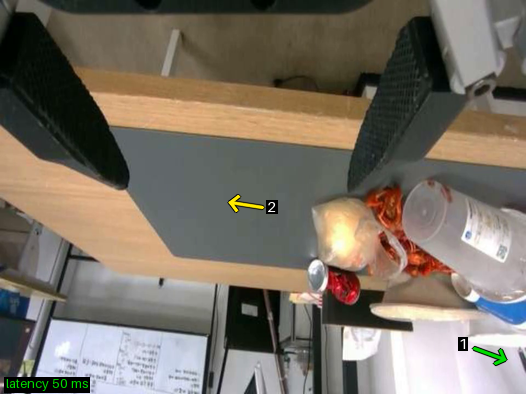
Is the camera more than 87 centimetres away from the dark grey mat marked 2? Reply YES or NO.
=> NO
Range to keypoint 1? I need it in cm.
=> Around 80.2 centimetres.
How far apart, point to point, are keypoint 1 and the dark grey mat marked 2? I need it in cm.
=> Somewhere around 96.5 centimetres.
